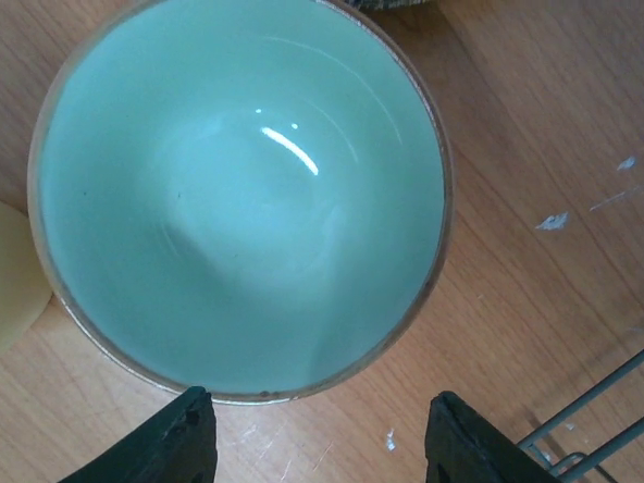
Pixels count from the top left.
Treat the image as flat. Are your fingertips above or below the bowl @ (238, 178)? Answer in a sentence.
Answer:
In the image, the fingertips are below the bowl @ (238, 178).
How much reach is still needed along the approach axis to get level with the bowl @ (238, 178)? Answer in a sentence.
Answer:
The remaining forward travel before the fingers are even with the bowl @ (238, 178) is 3.5 inches.
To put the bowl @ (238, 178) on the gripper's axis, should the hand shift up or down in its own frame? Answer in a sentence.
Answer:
For pointing at the bowl @ (238, 178), the required vertical shift in gripper coordinates is up.
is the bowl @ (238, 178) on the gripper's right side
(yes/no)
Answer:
No.
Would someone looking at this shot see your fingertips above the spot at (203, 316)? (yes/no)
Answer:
No.
